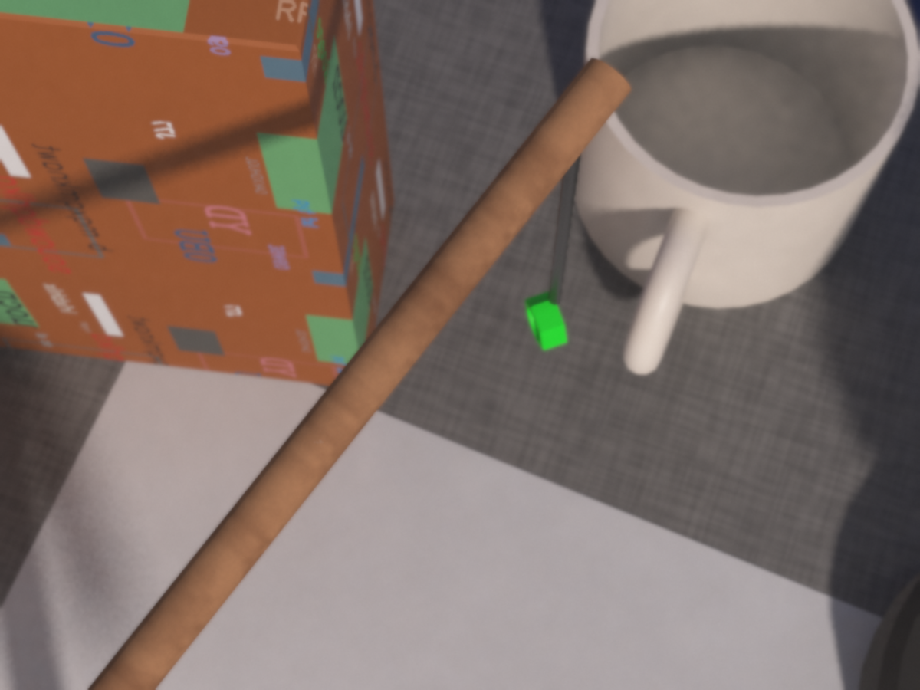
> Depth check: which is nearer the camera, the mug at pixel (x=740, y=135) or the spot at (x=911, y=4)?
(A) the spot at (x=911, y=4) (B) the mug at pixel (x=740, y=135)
(B) the mug at pixel (x=740, y=135)
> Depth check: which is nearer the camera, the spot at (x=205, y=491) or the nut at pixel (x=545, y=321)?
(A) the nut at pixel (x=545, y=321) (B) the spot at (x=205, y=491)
(A) the nut at pixel (x=545, y=321)
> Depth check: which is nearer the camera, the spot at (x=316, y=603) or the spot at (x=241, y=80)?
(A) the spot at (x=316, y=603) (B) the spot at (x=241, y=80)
(B) the spot at (x=241, y=80)
